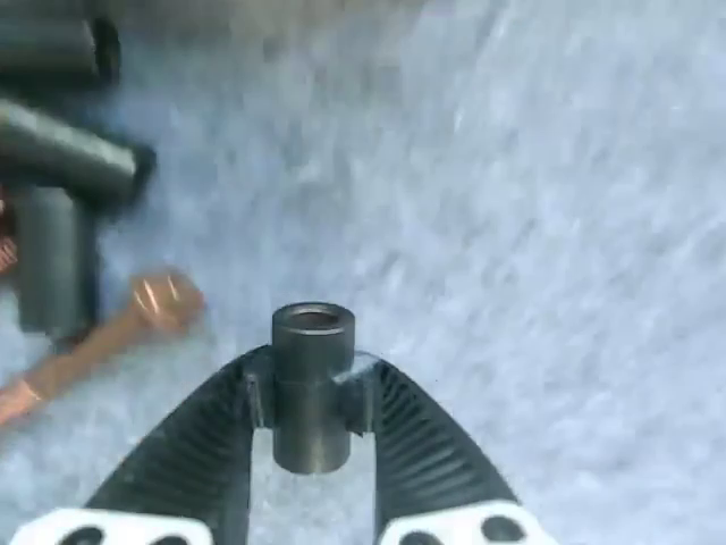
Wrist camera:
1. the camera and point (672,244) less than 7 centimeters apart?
no
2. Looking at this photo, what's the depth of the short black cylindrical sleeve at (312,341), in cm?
10.8 centimeters
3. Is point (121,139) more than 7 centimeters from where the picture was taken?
yes
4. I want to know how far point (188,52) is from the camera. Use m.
0.131 meters
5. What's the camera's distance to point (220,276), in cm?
13.7 centimeters
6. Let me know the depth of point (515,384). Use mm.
147 millimeters
